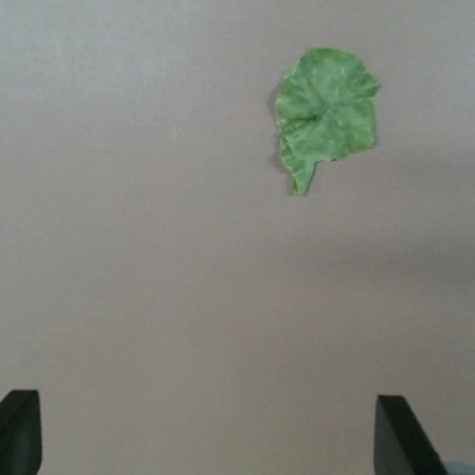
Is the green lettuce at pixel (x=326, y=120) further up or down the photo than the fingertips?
up

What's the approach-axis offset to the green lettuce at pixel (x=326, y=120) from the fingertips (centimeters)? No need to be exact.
~42 cm

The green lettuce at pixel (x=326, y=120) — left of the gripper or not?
no

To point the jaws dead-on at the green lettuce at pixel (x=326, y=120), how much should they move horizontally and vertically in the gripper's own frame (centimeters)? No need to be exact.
right 9 cm; up 11 cm

